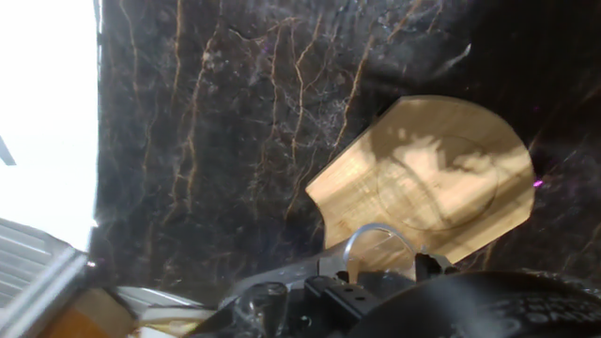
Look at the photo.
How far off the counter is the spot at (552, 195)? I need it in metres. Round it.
0.00 m.

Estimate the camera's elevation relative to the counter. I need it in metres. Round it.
0.32 m.

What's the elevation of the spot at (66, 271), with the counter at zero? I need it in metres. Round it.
0.03 m.

